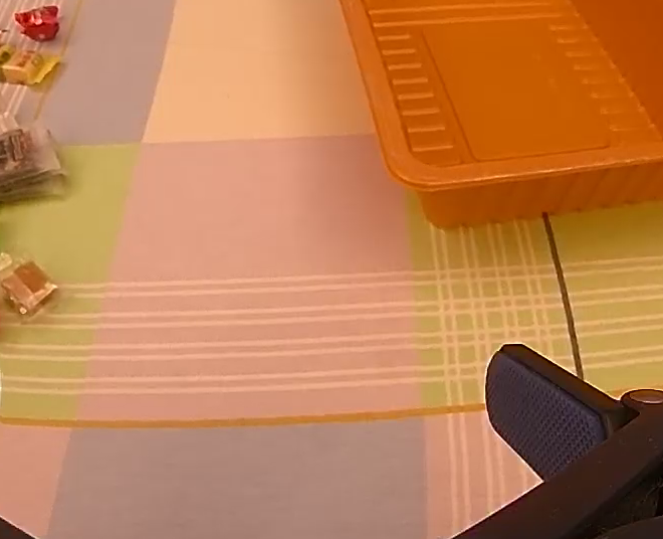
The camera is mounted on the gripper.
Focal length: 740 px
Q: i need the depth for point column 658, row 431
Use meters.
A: Approx. 0.086 m.
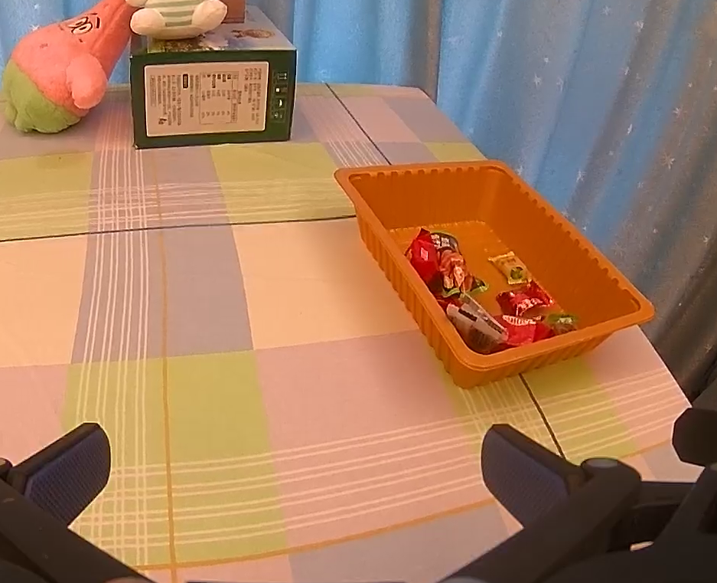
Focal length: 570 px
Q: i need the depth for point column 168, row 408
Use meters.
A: Approx. 0.389 m.
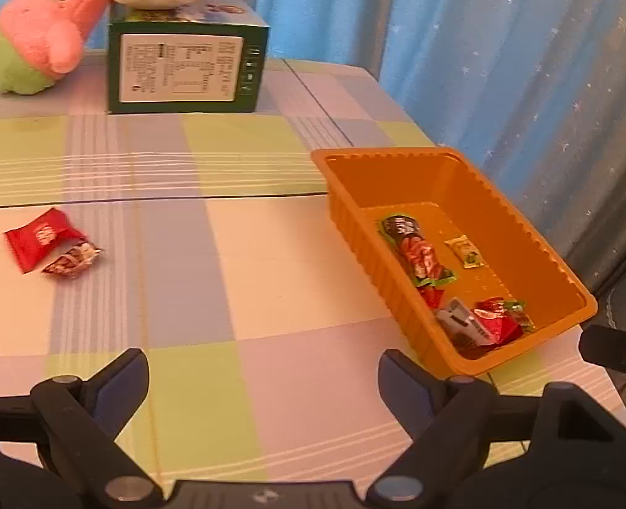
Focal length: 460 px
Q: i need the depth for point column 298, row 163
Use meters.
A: Approx. 0.545 m.
